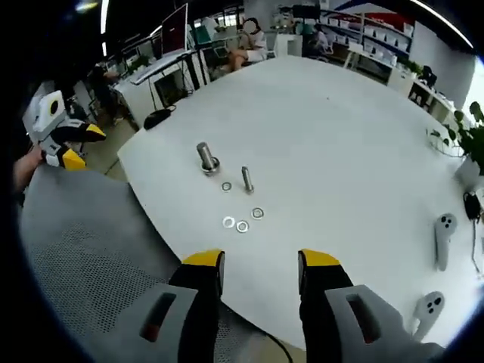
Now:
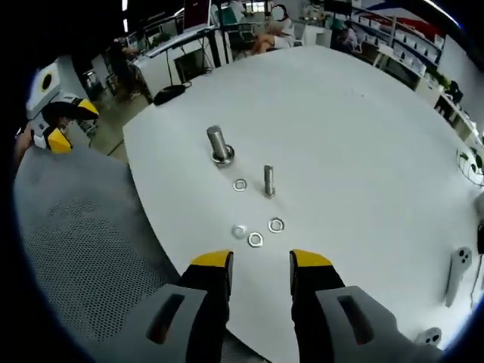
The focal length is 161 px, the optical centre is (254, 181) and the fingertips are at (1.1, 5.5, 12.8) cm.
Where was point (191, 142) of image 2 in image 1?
[182, 158]
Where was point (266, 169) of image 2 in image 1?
[243, 170]
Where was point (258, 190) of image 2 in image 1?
[241, 189]
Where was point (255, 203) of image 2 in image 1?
[239, 199]
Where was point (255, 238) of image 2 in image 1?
[242, 225]
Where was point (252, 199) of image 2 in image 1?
[237, 196]
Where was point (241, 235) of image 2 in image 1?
[230, 225]
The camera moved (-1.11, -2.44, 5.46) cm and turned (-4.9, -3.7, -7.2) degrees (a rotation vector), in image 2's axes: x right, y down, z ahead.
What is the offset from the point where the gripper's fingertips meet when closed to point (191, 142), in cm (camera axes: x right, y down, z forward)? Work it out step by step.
Match in image 1: (182, 158)
Lens distortion: small
Without the rotation = (182, 158) rotated by (4.9, 3.7, 7.2) degrees = (197, 136)
Parallax in x = 197 - 191 = 6 px, too small to triangulate
Estimated depth ≈ 28.4 cm
Right of the camera ≈ -12.0 cm
Down from the camera ≈ -7.5 cm
From the fingertips = (right, down, depth) - fingertips = (-12.0, -7.5, 28.4) - (1.1, 5.5, 12.8) = (-13.1, -13.0, 15.6) cm
Is that point where the fingertips would close? no
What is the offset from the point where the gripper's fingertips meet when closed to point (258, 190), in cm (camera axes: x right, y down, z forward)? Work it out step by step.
Match in image 1: (241, 189)
Lens distortion: small
Without the rotation = (241, 189) rotated by (4.9, 3.7, 7.2) degrees = (251, 174)
Parallax in y = 174 - 190 = -16 px
Pixels from centre = 174 - 181 = -7 px
Depth = (focal length × move down - pixels from centre × move ahead) / parallax = (161 × (-2.44) - (-7) × 5.46) / (-16) = (-392.84 - (-38.22)) / (-16) = -354.62 / (-16) = 22.2 cm
Right of the camera = (x - centre x) × depth / focal length = (258 - 254) × 22.2 / 161 = 0.6 cm
Down from the camera = (y - centre y) × depth / focal length = (190 - 181) × 22.2 / 161 = 1.2 cm
From the fingertips = (right, down, depth) - fingertips = (0.6, 1.2, 22.2) - (1.1, 5.5, 12.8) = (-0.5, -4.3, 9.4) cm
Is that point where the fingertips would close? no
